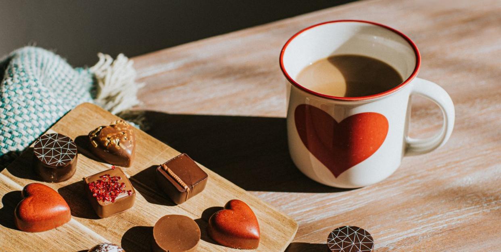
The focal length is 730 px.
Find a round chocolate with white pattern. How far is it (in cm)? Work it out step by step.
Pixel: (55, 157)
Edges: (53, 133), (57, 181)
Size in pixels = √((57 − 53)² + (181 − 133)²) = 48 px
Real size ≈ 2.9 cm
Distance from the camera = focal length × real size / size in pixels = 730 × 2.9 / 48 = 44.1 cm
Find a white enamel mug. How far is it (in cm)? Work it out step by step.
Pixel: (356, 119)
Edges: (347, 20), (364, 185)
Size in pixels = √((364 − 347)² + (185 − 20)²) = 166 px
Real size ≈ 10.2 cm
Distance from the camera = focal length × real size / size in pixels = 730 × 10.2 / 166 = 44.9 cm
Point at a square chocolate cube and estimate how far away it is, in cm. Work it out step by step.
Pixel: (109, 192)
Edges: (84, 180), (133, 203)
Size in pixels = √((133 − 84)² + (203 − 180)²) = 54 px
Real size ≈ 3.2 cm
Distance from the camera = focal length × real size / size in pixels = 730 × 3.2 / 54 = 43.3 cm
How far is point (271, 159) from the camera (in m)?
0.503
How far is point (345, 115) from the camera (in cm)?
42.1
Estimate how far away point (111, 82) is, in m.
0.548
